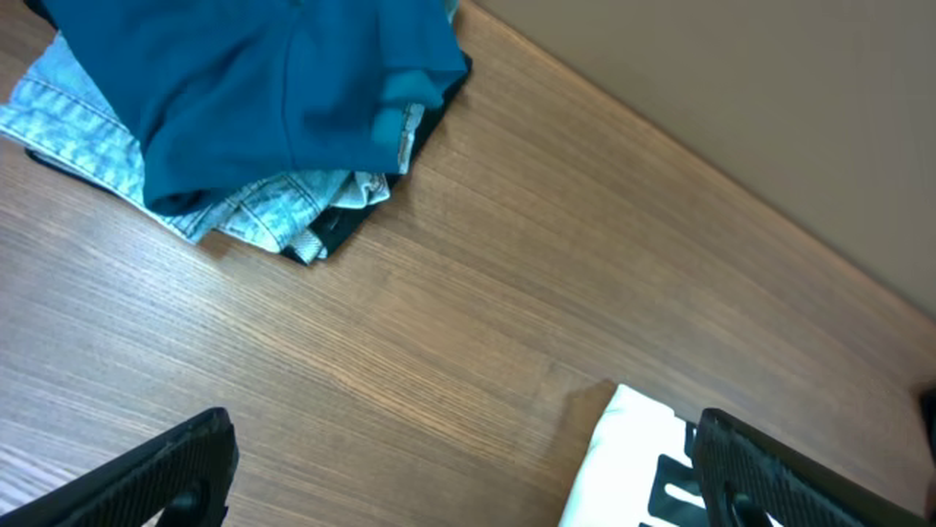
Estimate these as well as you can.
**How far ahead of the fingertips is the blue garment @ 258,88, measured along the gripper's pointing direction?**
9.6 in

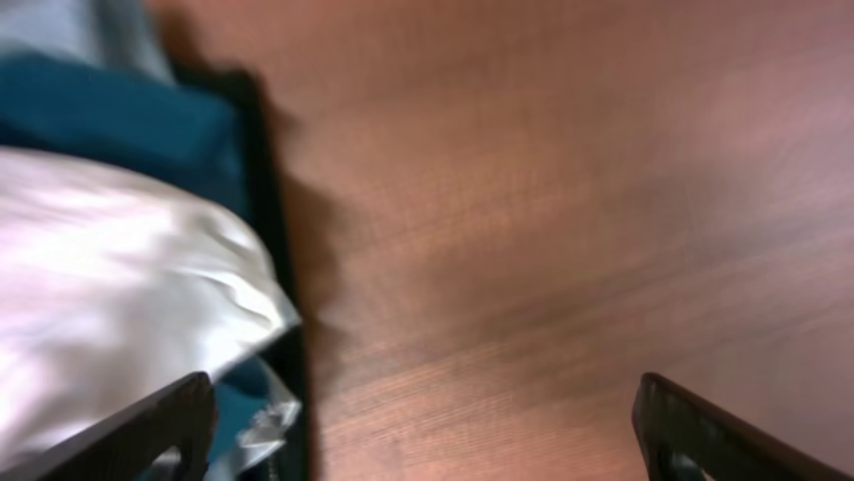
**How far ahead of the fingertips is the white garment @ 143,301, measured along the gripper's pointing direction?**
2.2 in

